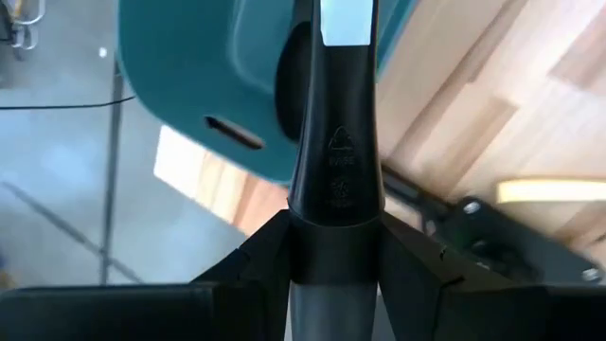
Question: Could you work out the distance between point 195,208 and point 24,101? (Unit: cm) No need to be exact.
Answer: Close to 134 cm.

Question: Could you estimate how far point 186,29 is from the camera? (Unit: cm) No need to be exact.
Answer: Around 26 cm.

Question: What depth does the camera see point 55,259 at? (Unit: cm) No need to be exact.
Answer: Around 257 cm.

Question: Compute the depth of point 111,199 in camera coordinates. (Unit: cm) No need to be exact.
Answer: Around 196 cm.

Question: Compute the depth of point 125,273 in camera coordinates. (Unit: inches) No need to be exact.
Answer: It's about 88 in away.

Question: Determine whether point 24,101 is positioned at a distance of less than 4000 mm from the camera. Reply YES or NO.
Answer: YES.

